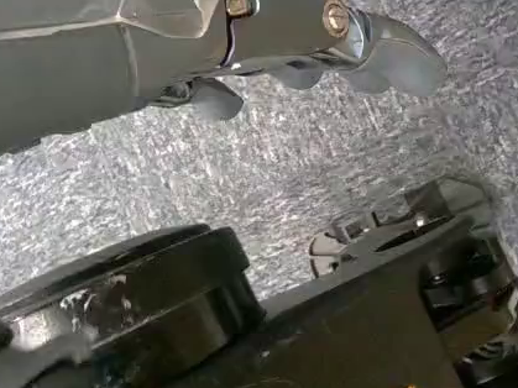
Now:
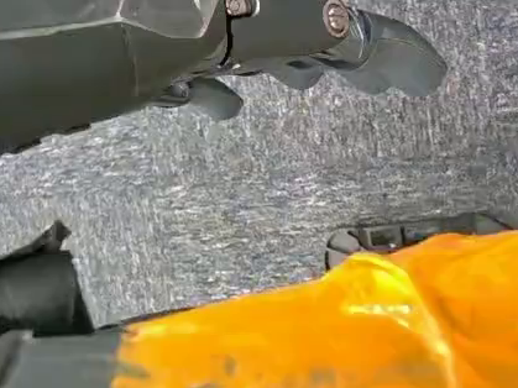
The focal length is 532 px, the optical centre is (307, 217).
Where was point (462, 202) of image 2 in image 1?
[422, 173]
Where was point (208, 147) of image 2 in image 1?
[176, 197]
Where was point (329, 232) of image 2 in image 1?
[309, 242]
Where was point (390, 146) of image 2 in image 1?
[341, 143]
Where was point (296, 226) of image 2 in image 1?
[277, 246]
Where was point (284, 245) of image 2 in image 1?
[272, 268]
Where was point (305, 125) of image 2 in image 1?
[259, 148]
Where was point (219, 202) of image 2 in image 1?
hidden
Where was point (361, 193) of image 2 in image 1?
[327, 195]
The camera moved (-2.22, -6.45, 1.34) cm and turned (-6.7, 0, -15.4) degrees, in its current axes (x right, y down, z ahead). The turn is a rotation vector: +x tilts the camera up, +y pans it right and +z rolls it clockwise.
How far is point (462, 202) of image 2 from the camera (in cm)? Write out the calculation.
Match in image 1: (422, 173)
Lens distortion: small
Without the rotation = (422, 173) rotated by (6.7, 0, 15.4) degrees = (440, 143)
Parallax in y = 143 − 202 = -59 px
Pixels from centre = 143 − 217 = -74 px
Depth = (focal length × move down − pixels from centre × move ahead) ÷ parallax = (532 × (-6.45) − (-74) × 1.34) ÷ (-59) = (-3431.4 − (-99.16)) ÷ (-59) = -3332.24 ÷ (-59) = 56.5 cm
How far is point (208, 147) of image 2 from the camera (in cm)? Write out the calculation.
Match in image 1: (176, 197)
Lens distortion: small
Without the rotation = (176, 197) rotated by (6.7, 0, 15.4) degrees = (193, 100)
Parallax in y = 100 − 147 = -47 px
Pixels from centre = 100 − 217 = -117 px
Depth = (focal length × move down − pixels from centre × move ahead) ÷ parallax = (532 × (-6.45) − (-117) × 1.34) ÷ (-47) = (-3431.4 − (-156.78)) ÷ (-47) = -3274.62 ÷ (-47) = 69.7 cm
